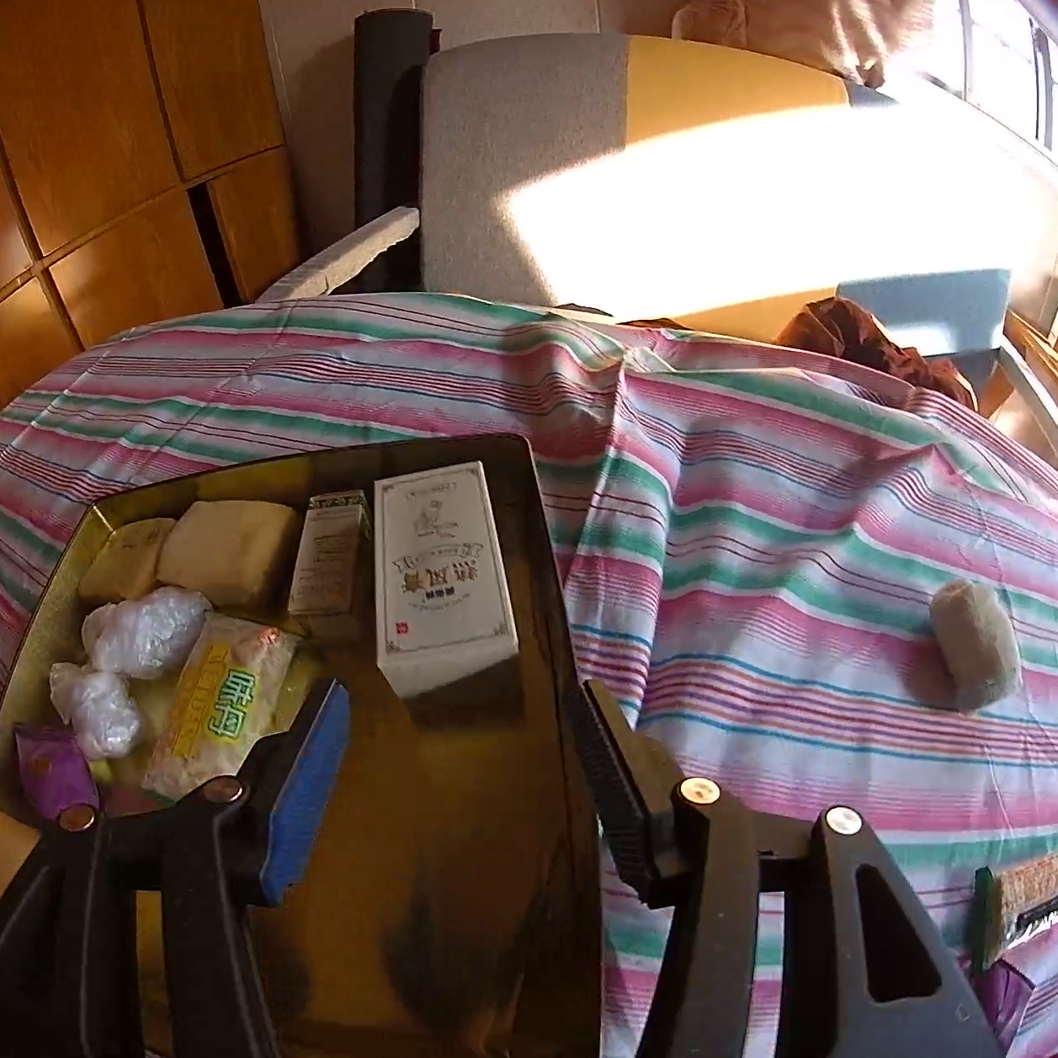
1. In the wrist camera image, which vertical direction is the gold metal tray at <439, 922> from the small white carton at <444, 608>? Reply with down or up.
Down
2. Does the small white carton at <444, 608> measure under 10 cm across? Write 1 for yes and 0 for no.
1
